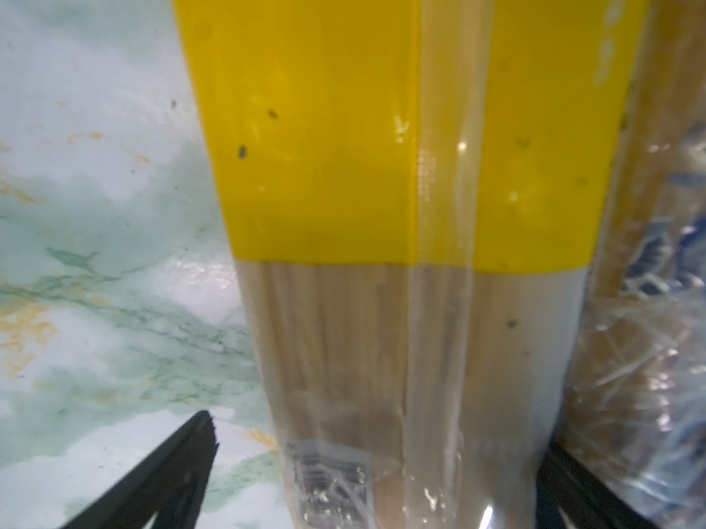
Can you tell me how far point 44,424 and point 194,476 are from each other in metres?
0.09

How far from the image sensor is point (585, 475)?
0.07 metres

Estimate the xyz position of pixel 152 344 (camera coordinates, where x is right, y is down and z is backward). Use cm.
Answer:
(-7.0, 2.6, -10.2)

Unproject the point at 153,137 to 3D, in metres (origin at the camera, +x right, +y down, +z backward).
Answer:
(-0.053, -0.031, -0.077)

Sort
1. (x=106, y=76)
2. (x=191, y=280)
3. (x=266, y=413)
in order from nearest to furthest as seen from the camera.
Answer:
(x=106, y=76) → (x=191, y=280) → (x=266, y=413)

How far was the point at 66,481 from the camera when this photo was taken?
13.1 cm

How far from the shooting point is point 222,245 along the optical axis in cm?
8.8

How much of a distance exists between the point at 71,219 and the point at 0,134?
2.4 cm

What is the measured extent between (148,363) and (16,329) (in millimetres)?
45

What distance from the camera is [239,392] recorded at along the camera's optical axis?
0.11m

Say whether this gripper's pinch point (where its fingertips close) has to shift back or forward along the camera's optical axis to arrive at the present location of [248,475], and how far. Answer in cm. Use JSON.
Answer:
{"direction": "forward", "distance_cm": 3.1}

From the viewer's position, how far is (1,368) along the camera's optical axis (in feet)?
0.35

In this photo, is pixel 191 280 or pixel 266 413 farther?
pixel 266 413

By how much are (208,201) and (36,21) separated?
0.170 ft

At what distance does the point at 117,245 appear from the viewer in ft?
0.29

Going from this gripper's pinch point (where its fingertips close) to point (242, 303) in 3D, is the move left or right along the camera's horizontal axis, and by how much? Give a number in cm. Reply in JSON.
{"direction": "left", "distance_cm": 3.4}

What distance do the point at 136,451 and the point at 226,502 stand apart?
0.145 ft

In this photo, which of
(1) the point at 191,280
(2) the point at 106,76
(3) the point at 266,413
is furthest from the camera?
(3) the point at 266,413

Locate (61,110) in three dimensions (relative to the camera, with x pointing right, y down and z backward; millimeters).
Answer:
(-75, -37, -75)

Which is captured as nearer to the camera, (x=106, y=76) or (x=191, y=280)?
(x=106, y=76)

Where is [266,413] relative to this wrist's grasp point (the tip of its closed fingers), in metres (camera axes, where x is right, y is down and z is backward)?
(-0.032, 0.004, -0.017)

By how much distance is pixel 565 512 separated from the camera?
6.8cm

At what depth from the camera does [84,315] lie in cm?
9.8

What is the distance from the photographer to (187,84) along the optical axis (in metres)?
0.07

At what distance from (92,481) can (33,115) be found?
140 millimetres

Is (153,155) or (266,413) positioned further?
(266,413)

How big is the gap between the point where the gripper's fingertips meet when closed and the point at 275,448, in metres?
0.04
